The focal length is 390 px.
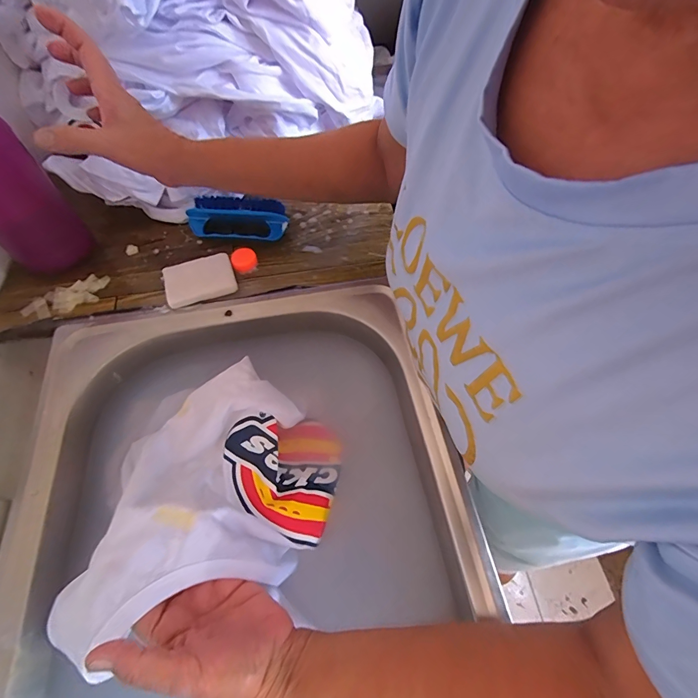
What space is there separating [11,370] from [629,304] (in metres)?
0.635

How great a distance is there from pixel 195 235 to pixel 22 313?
0.217 metres

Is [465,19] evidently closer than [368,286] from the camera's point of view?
Yes

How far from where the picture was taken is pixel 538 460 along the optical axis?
19.4 cm

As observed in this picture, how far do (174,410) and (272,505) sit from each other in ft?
0.565

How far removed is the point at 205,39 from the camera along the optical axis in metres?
0.418

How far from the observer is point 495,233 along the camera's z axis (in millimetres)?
178

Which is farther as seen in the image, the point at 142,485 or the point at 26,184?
the point at 26,184

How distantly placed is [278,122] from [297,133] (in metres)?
0.041

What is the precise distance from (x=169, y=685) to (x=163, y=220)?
19.77 inches

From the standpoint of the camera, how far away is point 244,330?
479 mm

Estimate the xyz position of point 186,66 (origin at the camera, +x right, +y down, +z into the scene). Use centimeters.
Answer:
(-17.9, -31.0, 43.0)

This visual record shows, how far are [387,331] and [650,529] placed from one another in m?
0.315

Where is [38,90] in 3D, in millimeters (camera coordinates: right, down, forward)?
(-432, -360, 543)

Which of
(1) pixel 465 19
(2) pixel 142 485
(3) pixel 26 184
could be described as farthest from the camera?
(3) pixel 26 184

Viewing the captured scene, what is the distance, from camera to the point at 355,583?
16.23 inches

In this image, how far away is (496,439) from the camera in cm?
21.7

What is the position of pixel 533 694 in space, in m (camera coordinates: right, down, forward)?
(0.106, 0.198, 0.224)

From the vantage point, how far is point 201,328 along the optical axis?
461mm

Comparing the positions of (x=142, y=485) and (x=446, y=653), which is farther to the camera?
(x=142, y=485)

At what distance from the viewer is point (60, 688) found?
31.9 centimetres

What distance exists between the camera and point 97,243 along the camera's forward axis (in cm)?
51.8

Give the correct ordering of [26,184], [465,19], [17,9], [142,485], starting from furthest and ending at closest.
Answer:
[17,9]
[26,184]
[142,485]
[465,19]
